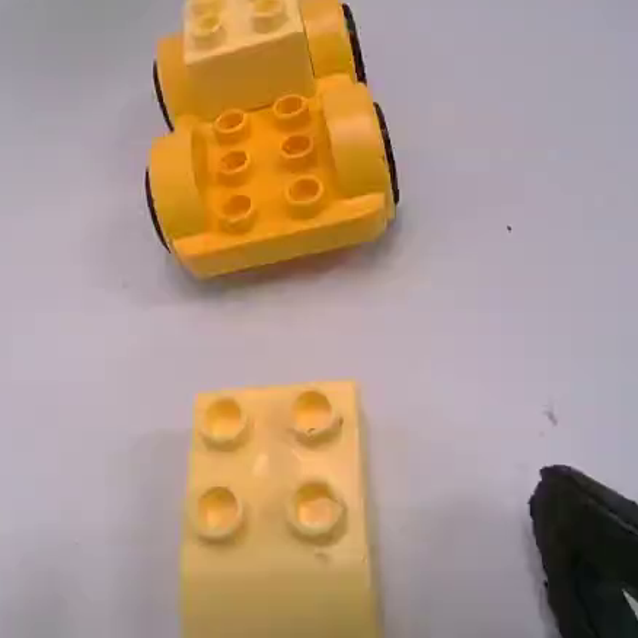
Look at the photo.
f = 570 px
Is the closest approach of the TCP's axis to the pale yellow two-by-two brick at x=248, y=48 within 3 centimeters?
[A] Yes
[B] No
B
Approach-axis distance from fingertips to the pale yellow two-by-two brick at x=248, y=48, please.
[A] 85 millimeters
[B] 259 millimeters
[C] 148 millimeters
A
